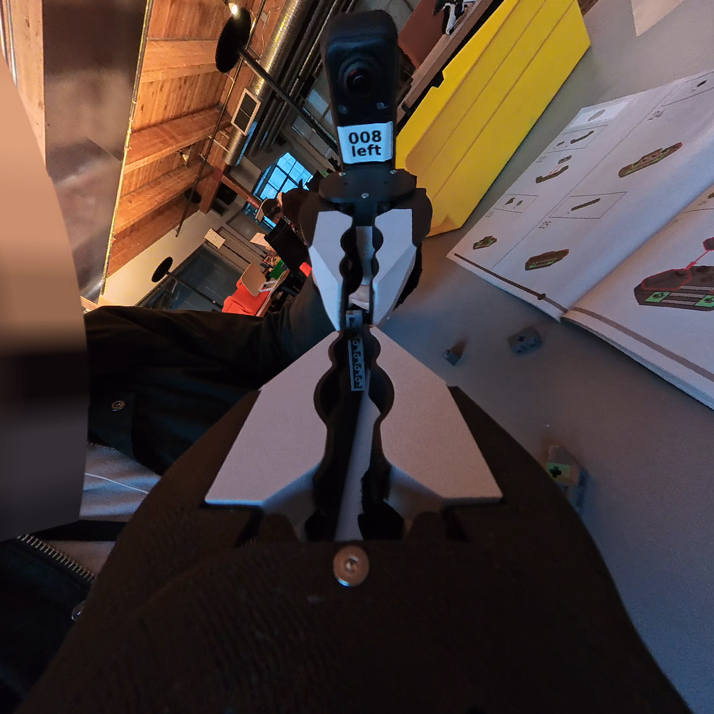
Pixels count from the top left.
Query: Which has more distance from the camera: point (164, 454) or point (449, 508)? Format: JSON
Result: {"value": "point (164, 454)"}
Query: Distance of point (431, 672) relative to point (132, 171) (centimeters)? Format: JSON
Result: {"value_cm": 631.8}
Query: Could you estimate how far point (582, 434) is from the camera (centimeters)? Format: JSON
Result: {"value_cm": 13.7}
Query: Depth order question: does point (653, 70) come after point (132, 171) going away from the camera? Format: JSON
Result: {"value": false}
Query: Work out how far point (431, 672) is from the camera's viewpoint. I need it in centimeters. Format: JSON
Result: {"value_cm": 4.0}
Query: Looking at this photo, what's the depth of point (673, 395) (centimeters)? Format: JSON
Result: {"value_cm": 11.9}
